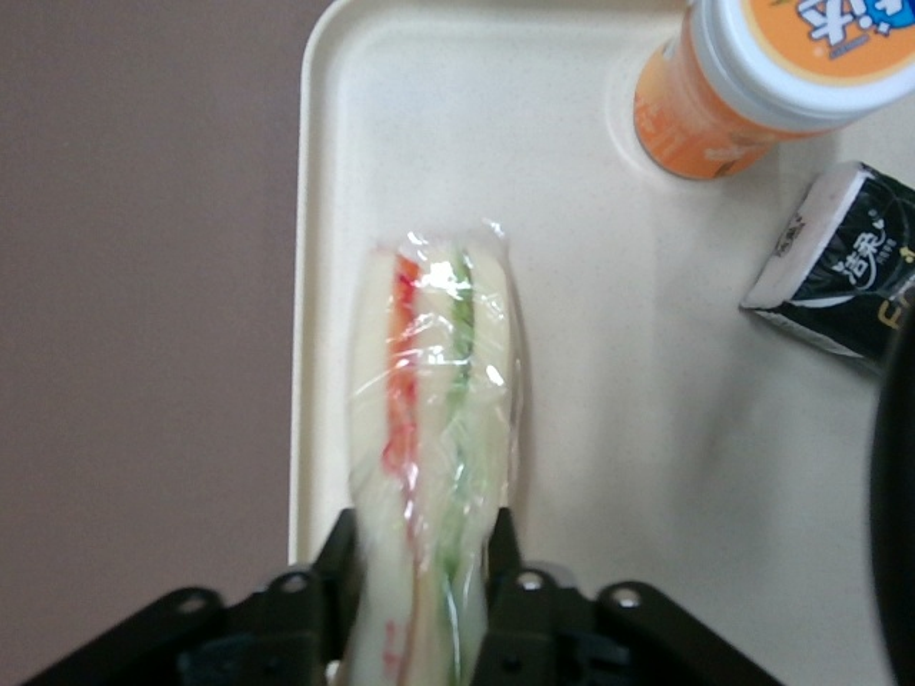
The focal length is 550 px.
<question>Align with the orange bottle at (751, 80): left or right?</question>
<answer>right</answer>
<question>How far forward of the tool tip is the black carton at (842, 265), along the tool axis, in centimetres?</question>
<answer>2.3 cm</answer>
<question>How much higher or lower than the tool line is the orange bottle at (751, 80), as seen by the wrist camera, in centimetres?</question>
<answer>11.4 cm up</answer>
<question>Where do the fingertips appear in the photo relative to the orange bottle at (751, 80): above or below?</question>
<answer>below</answer>
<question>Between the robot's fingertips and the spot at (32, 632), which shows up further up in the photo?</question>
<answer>the robot's fingertips</answer>
